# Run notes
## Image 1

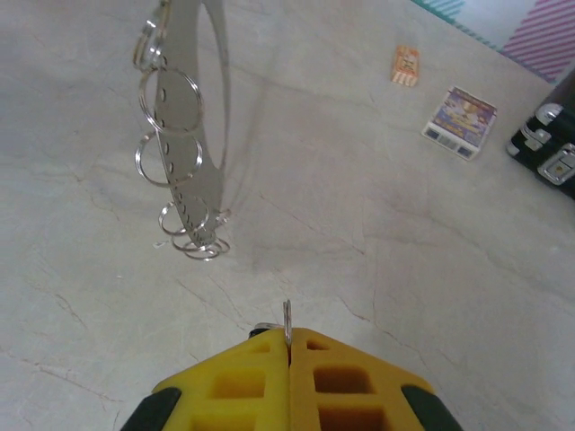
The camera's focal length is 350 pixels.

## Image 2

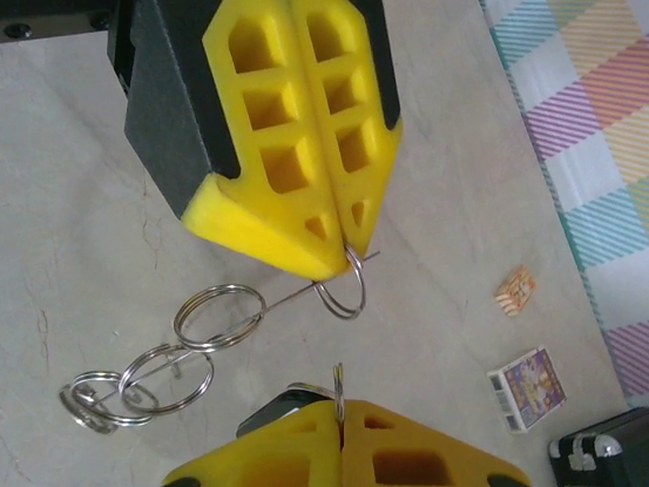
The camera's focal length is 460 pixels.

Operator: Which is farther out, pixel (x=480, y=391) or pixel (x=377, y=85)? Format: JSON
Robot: {"value": "pixel (x=480, y=391)"}
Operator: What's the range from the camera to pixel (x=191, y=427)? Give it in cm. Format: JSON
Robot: {"value_cm": 26.7}
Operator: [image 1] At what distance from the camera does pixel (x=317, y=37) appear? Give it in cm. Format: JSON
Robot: {"value_cm": 45.1}
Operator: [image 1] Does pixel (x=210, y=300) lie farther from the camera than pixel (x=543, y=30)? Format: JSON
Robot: {"value": false}
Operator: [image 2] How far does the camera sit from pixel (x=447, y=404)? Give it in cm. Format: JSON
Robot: {"value_cm": 38.6}
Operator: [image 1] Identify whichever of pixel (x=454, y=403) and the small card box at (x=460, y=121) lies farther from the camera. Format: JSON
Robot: {"value": "small card box at (x=460, y=121)"}
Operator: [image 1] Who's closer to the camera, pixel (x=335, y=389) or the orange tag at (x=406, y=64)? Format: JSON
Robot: {"value": "pixel (x=335, y=389)"}
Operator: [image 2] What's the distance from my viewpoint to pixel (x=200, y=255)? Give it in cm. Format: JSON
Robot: {"value_cm": 31.1}
